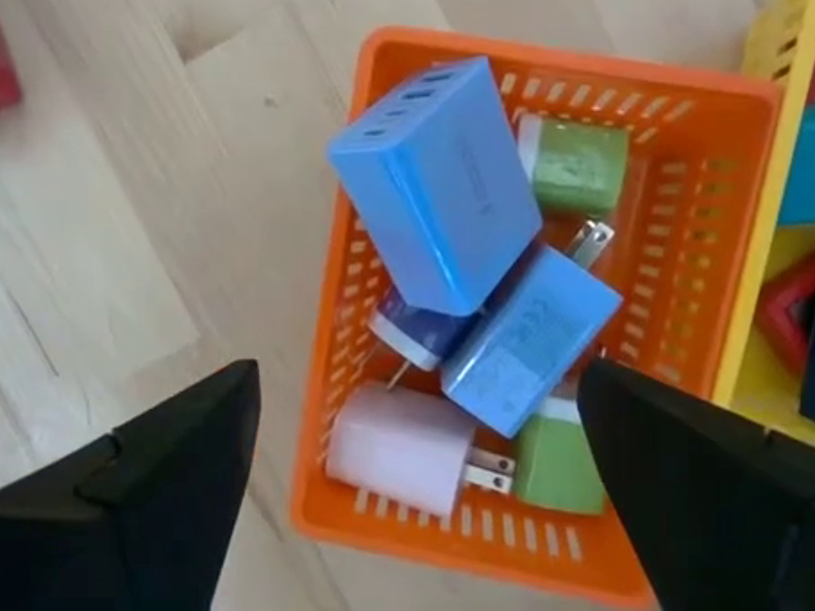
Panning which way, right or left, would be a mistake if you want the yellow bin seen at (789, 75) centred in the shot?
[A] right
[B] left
[B] left
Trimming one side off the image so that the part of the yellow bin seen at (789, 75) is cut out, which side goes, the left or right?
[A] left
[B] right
[B] right
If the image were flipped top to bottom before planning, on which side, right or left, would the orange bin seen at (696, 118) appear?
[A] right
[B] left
[A] right
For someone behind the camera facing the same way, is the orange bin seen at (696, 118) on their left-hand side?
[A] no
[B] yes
[A] no
